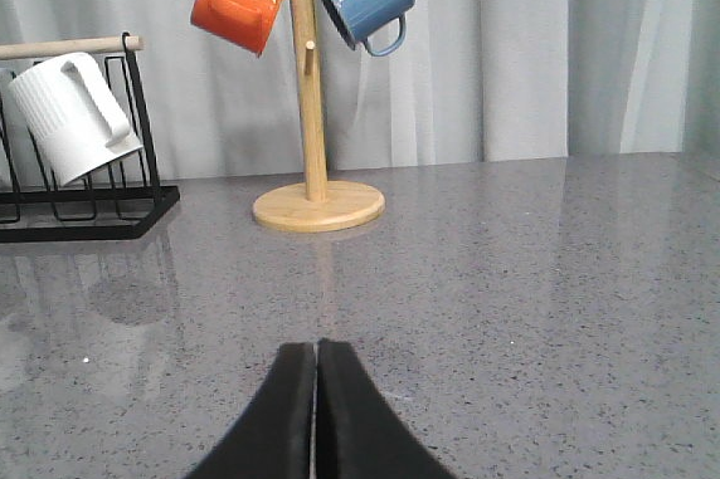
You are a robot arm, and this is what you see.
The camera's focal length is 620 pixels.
Do you know how wide the cup near (78,123) is? approximately 7.7 cm
Estimate the distance between the camera and the cup near (78,123). approximately 55.2 cm
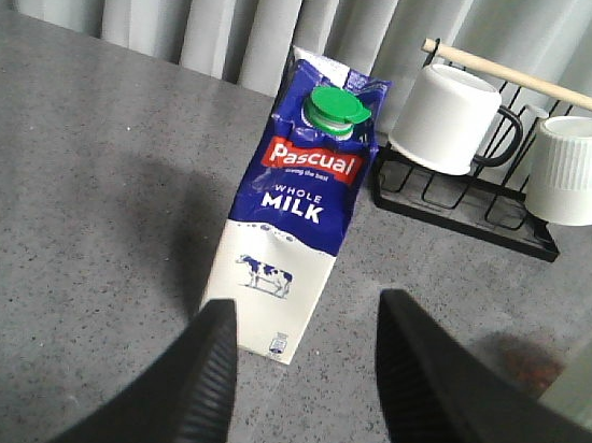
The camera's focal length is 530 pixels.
Estimate the distance between the camera and the cup near (449,110). approximately 52.1 cm
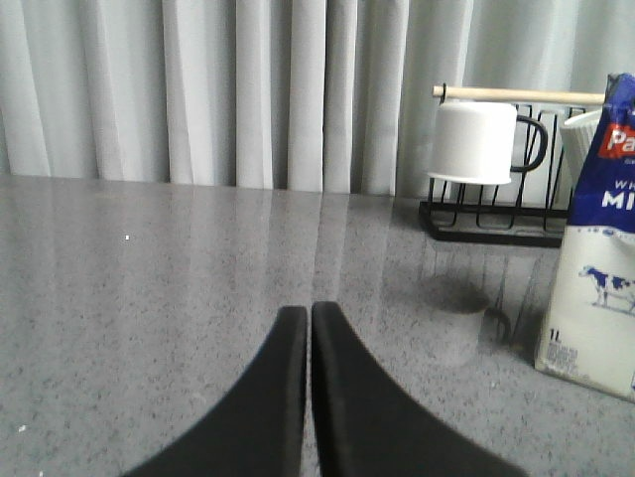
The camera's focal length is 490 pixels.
Estimate the distance between the camera and the cup near (472,148). approximately 54.1 cm
